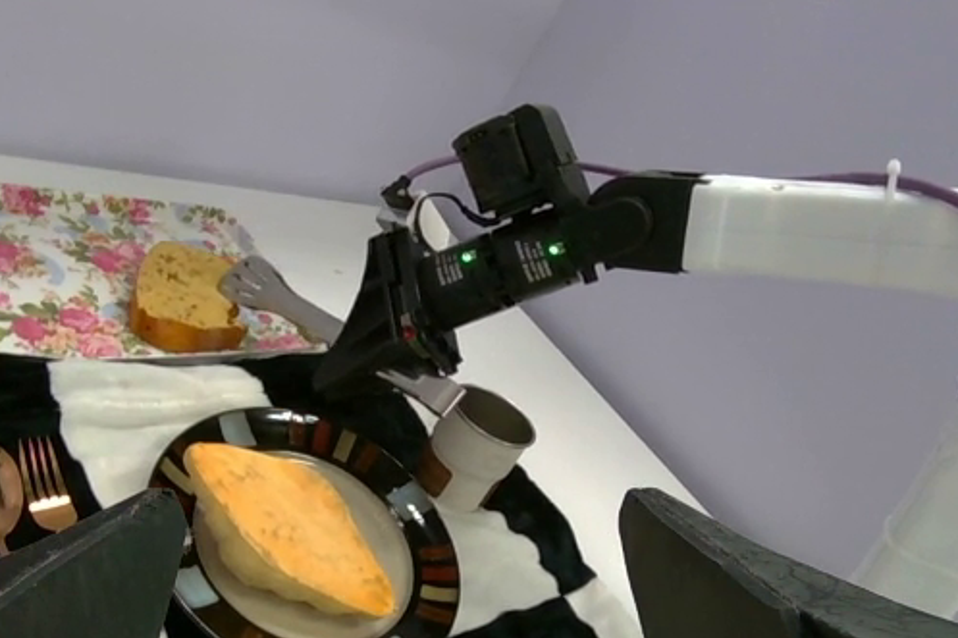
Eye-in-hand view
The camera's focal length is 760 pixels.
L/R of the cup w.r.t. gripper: right
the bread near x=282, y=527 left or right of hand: left
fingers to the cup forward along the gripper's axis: 27.4 centimetres
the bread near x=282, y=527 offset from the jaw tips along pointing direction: 15.2 centimetres
